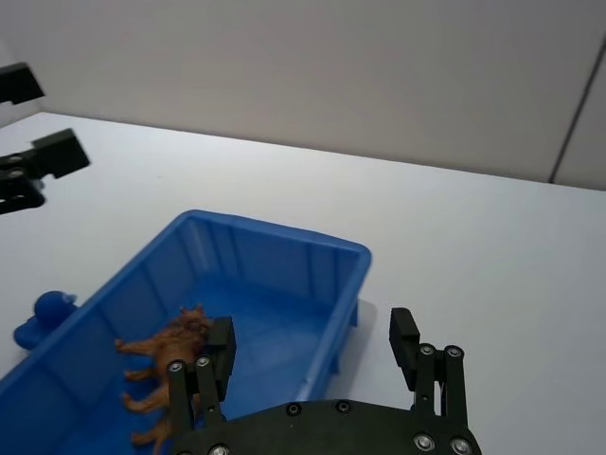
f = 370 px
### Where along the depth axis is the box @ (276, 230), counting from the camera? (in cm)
31.0 centimeters.

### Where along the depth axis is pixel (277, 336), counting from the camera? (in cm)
31.0 centimeters.

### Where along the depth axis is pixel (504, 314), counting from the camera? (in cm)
31.3 centimeters.

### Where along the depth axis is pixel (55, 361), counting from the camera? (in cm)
24.0 centimeters.

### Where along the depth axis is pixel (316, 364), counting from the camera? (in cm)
21.5 centimeters.

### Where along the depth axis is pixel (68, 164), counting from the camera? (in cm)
17.7 centimeters.

